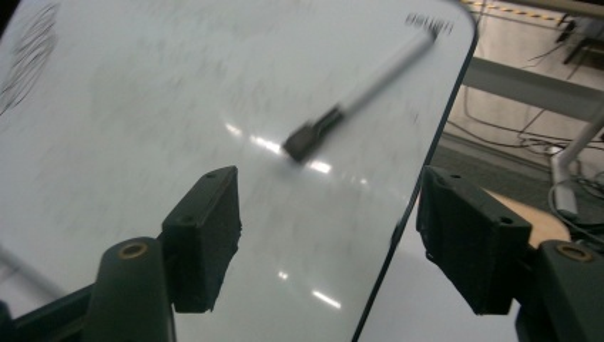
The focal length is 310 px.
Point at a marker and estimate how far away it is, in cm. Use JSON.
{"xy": [305, 138], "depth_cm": 20.2}
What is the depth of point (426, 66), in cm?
19.5
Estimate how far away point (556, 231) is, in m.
0.385
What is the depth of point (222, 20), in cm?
23.7
